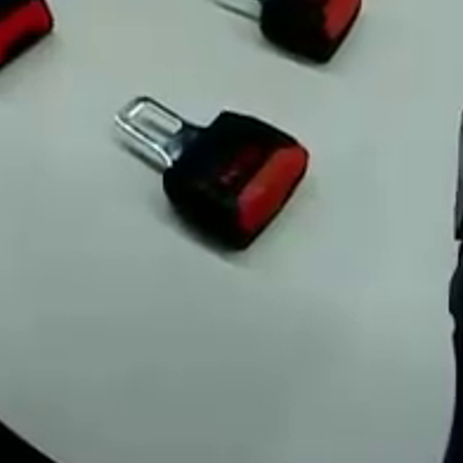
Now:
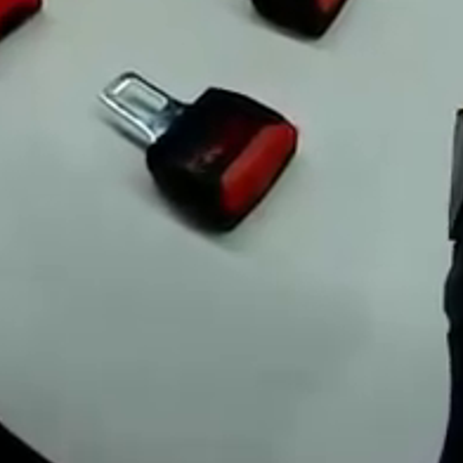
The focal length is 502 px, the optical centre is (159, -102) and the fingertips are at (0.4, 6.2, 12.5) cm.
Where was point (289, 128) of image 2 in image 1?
[301, 151]
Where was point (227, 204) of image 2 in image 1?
[243, 224]
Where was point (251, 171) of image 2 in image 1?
[265, 192]
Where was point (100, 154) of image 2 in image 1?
[115, 176]
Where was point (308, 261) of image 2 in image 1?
[317, 278]
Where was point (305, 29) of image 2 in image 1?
[313, 54]
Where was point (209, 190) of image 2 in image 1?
[225, 211]
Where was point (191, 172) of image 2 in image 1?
[207, 194]
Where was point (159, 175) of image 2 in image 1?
[175, 197]
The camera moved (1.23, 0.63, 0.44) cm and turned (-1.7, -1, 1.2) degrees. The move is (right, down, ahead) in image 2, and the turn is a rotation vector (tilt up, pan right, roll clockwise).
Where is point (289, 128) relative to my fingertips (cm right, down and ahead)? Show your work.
Match in image 1: (301, 151)
Lens distortion: too large to triangulate
Depth ≈ 18.5 cm
Right of the camera ≈ 5.3 cm
Down from the camera ≈ 9.4 cm
Offset = (right, down, depth) - fingertips = (5.3, 9.4, 18.5) - (0.4, 6.2, 12.5) = (4.9, 3.2, 6.0) cm
Would the fingertips close on that exact spot? no
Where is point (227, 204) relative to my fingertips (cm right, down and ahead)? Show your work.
Match in image 1: (243, 224)
Lens distortion: too large to triangulate
Depth ≈ 16.2 cm
Right of the camera ≈ 2.6 cm
Down from the camera ≈ 11.5 cm
Offset = (right, down, depth) - fingertips = (2.6, 11.5, 16.2) - (0.4, 6.2, 12.5) = (2.2, 5.3, 3.7) cm
Would the fingertips close on that exact spot? no
